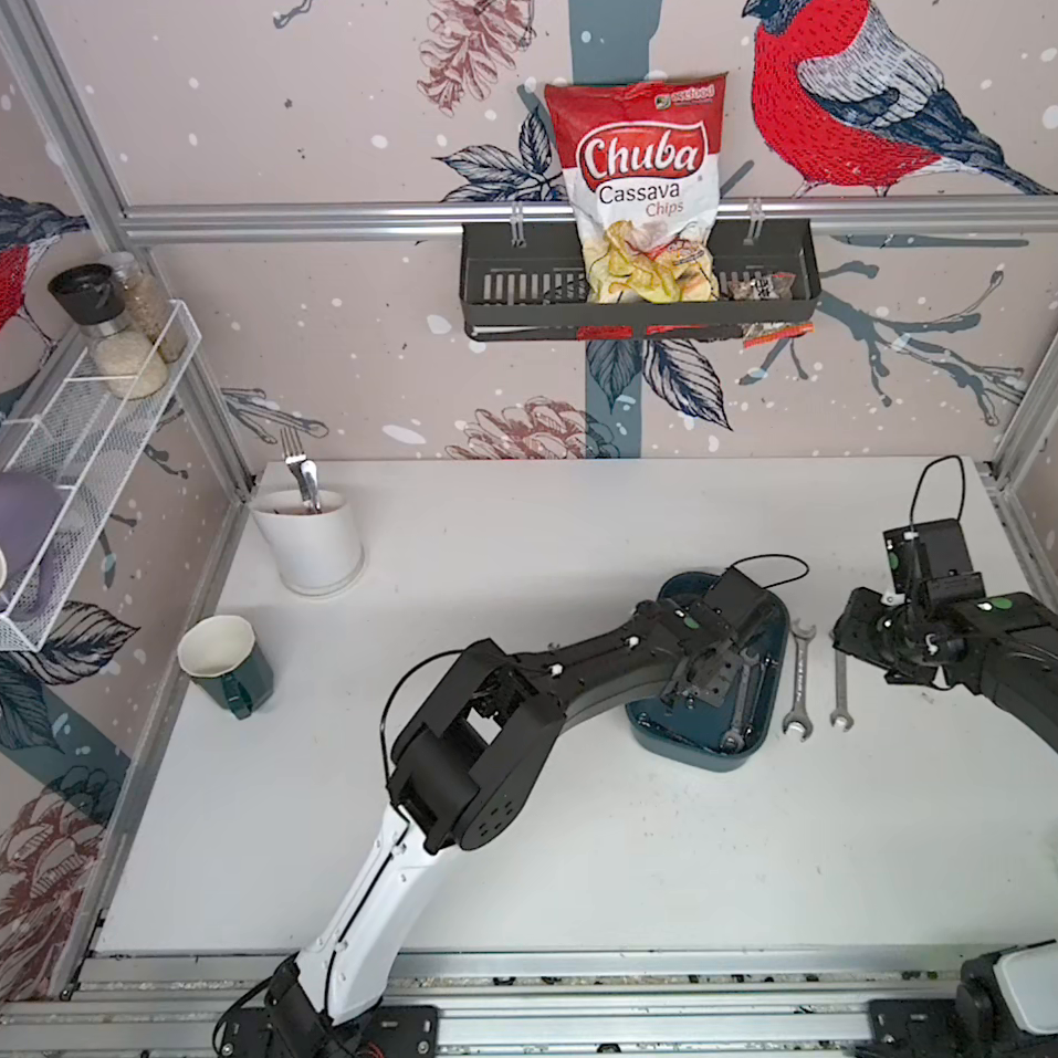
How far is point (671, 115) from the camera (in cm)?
80.3
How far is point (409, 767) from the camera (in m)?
0.593
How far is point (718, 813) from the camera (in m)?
0.899
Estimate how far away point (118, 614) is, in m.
0.984
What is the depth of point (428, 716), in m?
0.593
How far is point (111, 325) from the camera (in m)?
0.823
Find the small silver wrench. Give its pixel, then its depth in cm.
(840, 714), 97.2 cm
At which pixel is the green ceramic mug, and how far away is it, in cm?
(220, 652), 96.3 cm
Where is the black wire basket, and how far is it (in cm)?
(520, 280), 96.1 cm
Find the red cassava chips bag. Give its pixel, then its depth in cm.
(639, 159), 81.5 cm
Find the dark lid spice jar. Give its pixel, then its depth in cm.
(93, 294), 79.3 cm
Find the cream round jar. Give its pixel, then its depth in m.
(128, 364), 0.847 m
